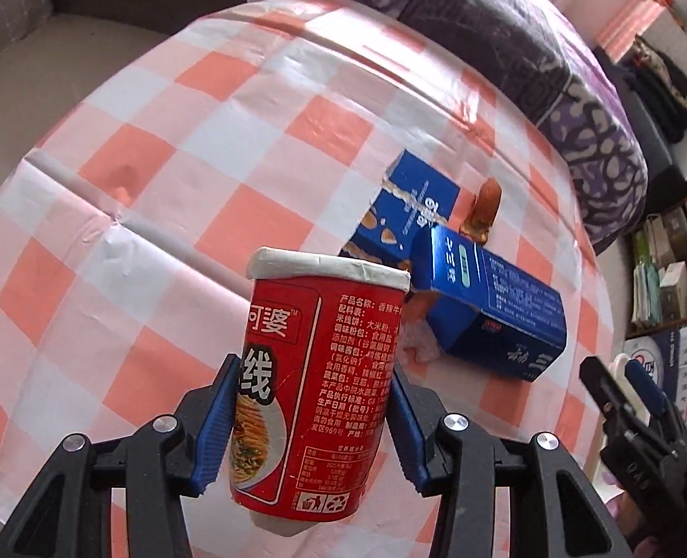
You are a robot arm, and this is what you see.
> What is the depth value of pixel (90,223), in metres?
0.158 m
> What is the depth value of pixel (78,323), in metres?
0.141 m
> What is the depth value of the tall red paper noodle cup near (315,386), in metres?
0.089 m
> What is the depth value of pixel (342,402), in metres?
0.089 m
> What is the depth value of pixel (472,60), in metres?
0.364 m
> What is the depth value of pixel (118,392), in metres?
0.141 m
